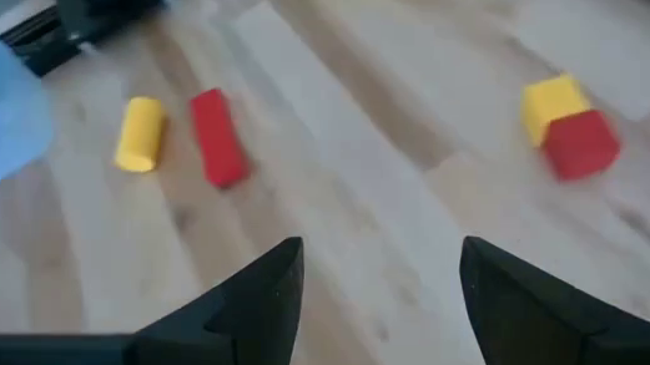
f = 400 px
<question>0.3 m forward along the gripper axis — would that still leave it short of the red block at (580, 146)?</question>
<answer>No.</answer>
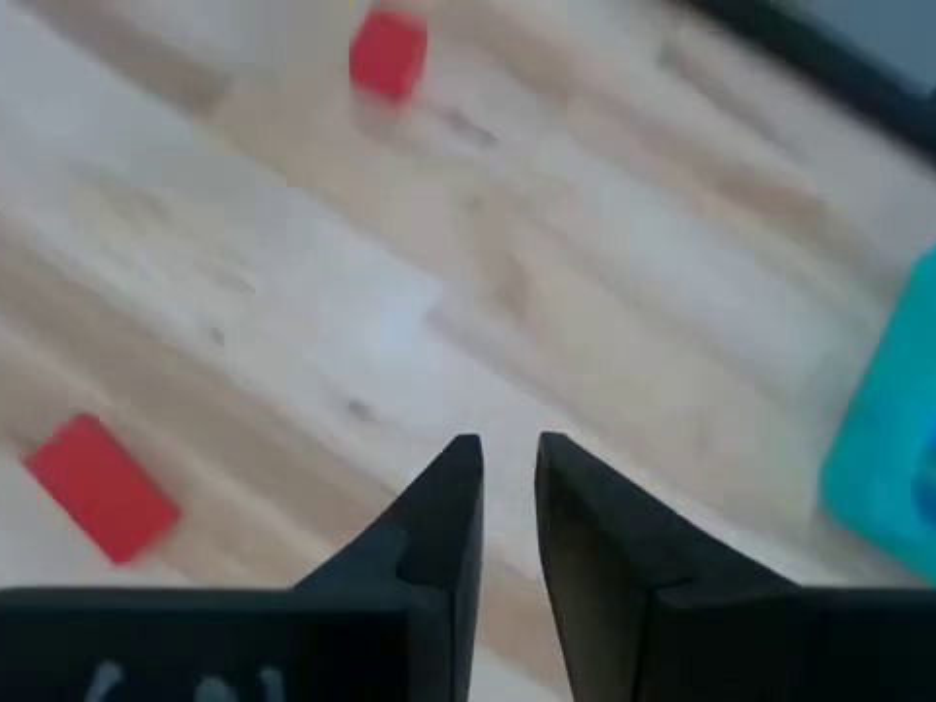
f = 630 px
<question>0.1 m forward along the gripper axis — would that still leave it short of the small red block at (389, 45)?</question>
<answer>Yes.</answer>
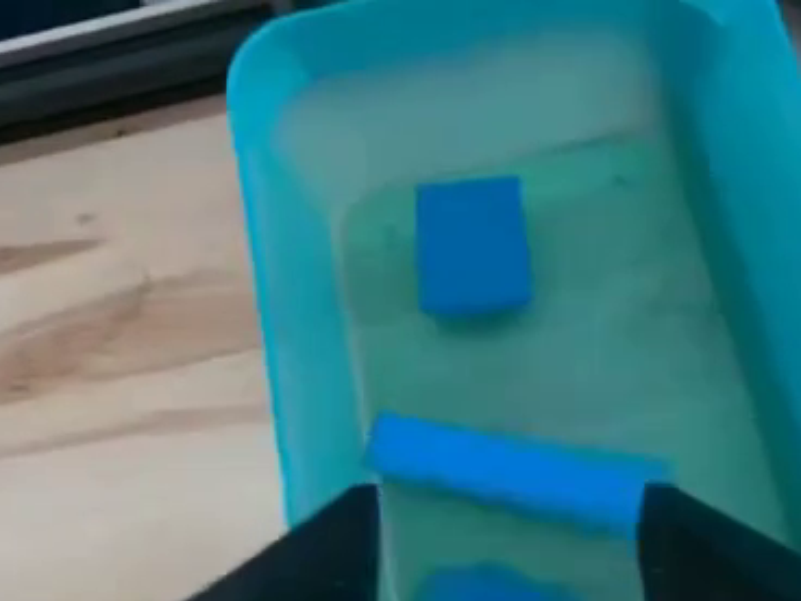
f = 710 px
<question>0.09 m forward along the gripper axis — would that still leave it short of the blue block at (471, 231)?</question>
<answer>Yes.</answer>
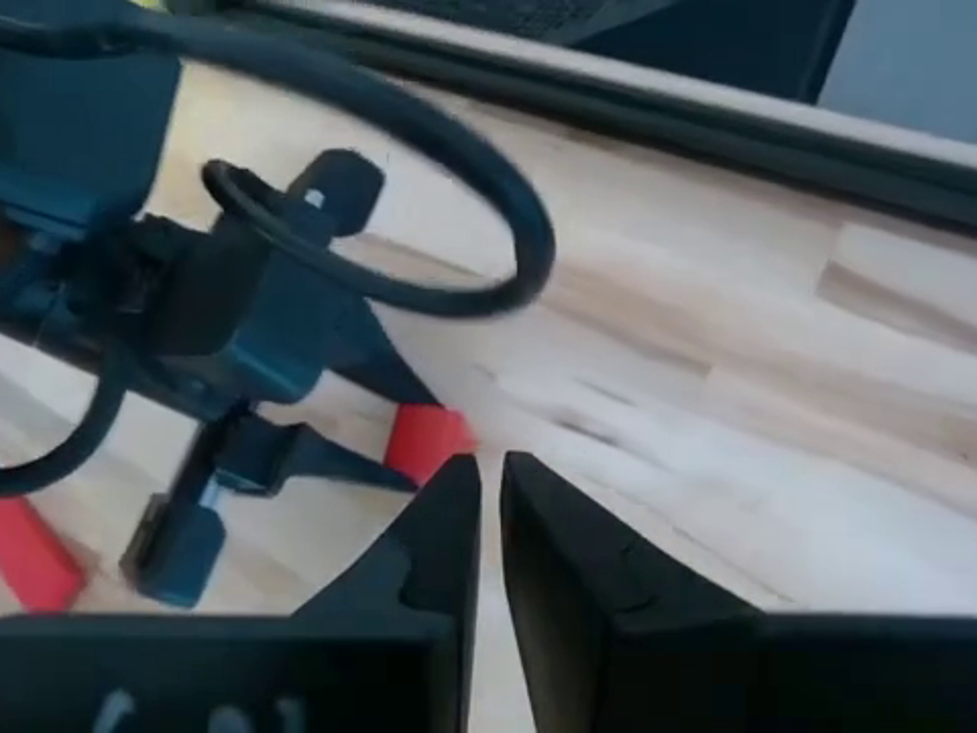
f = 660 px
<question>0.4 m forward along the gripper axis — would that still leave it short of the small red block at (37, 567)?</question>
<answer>No.</answer>
